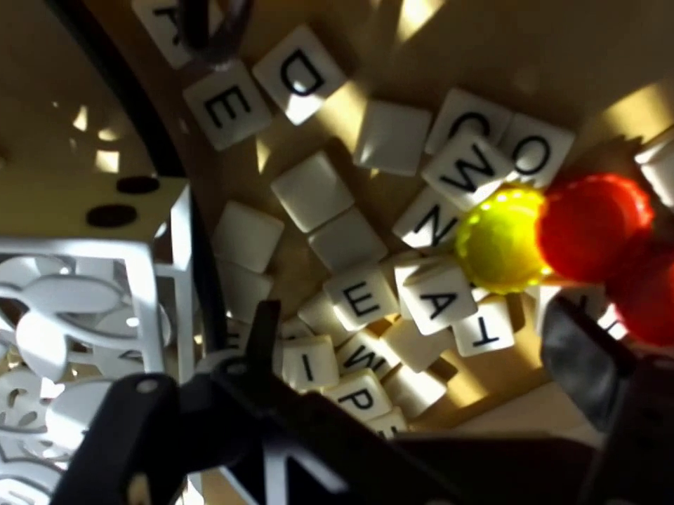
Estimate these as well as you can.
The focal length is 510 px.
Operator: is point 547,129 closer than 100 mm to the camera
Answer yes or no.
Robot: no
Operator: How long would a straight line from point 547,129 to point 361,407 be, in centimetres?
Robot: My estimate is 10.8 cm.
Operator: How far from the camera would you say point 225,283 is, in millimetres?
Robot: It's 165 mm away.
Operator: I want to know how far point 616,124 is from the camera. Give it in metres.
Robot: Point 616,124 sits about 0.146 m away.
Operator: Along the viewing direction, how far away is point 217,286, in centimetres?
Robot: The camera is 15.7 cm from point 217,286.
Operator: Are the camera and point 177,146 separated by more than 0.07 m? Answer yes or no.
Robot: yes
